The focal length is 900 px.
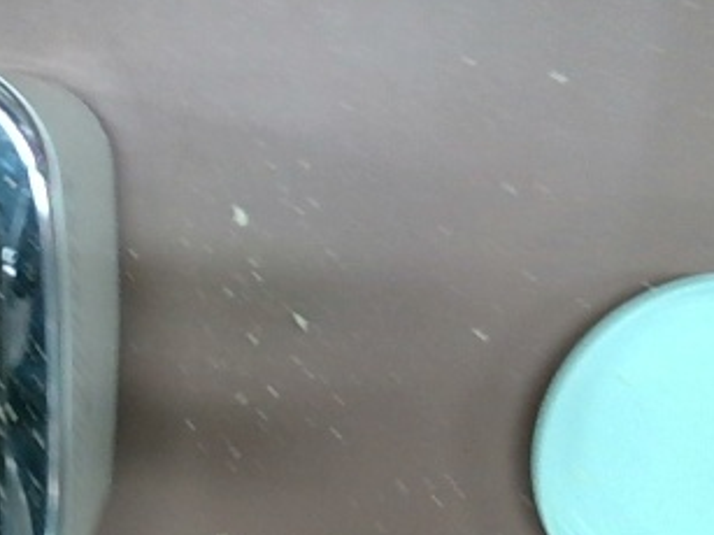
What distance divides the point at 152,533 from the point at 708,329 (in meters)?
0.323

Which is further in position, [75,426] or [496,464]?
[496,464]

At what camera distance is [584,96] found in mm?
493

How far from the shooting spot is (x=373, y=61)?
1.555ft

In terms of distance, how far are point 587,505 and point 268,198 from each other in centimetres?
24.5

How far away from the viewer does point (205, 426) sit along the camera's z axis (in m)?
0.489

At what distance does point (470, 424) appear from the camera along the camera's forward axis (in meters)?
0.512

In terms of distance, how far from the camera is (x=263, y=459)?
49.7cm

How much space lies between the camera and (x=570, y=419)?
0.510m

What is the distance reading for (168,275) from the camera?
47.4cm

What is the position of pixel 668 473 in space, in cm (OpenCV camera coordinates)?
(16.9, 11.4, 52.8)

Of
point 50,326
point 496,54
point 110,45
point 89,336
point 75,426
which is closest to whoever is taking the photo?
point 50,326

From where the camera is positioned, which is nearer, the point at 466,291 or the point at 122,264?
the point at 122,264

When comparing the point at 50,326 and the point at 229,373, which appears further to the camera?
the point at 229,373

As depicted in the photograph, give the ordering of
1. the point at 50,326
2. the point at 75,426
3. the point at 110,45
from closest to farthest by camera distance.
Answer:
the point at 50,326
the point at 75,426
the point at 110,45

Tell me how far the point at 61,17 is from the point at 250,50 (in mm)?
99

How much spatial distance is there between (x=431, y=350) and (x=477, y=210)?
7.9 cm

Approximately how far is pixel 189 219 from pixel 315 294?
0.257 ft

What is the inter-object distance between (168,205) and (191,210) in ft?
0.041

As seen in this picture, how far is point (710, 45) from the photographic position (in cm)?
49.9

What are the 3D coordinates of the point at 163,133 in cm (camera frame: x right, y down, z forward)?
(-10.1, -7.0, 46.2)

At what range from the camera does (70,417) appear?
1.027 feet

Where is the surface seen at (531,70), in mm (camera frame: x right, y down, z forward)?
(89, -102, 487)
